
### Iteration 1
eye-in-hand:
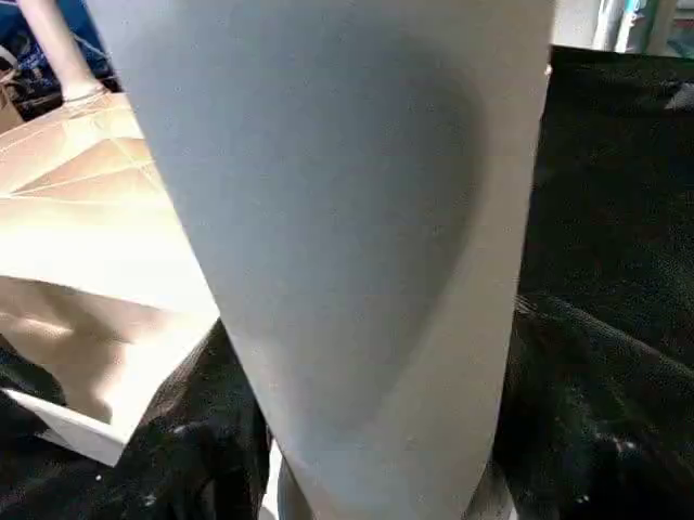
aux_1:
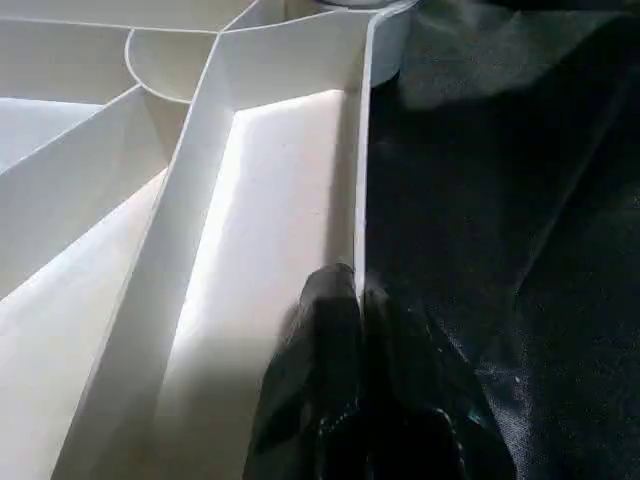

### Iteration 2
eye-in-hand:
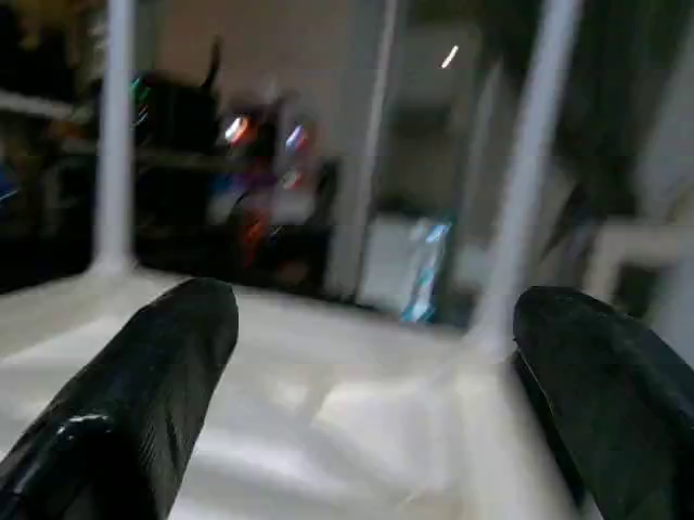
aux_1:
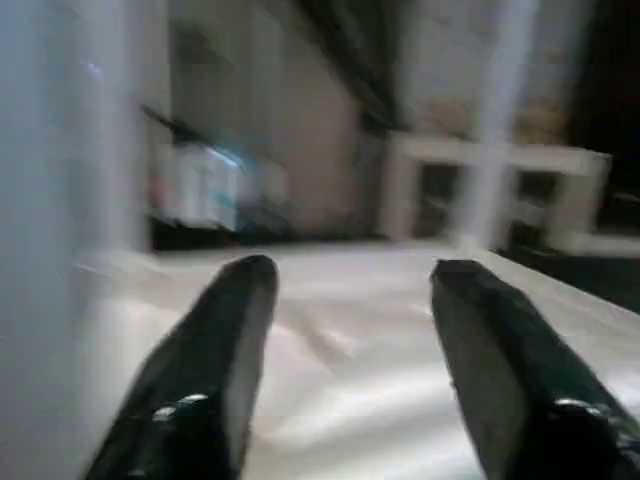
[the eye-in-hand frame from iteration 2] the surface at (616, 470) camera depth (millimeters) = 70
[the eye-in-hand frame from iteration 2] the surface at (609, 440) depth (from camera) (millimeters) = 72
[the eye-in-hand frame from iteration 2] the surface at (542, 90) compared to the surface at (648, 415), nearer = surface at (648, 415)
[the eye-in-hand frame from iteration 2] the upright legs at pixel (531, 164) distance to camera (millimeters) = 514
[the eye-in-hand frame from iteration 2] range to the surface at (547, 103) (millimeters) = 500
